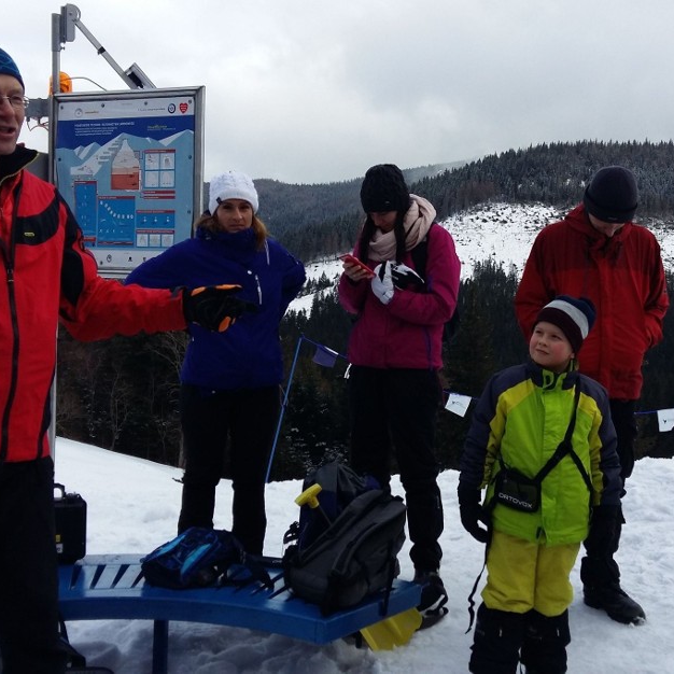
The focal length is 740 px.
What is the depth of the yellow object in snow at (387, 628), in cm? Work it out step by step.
Endpoints: (362, 641), (421, 619)
Real span ≈ 27.7 cm
Apparent span = √((421 − 362)² + (641 − 619)²) = 63 px
Distance from the camera = focal length × real span / apparent span = 740 × 27.7 / 63 = 325.4 cm
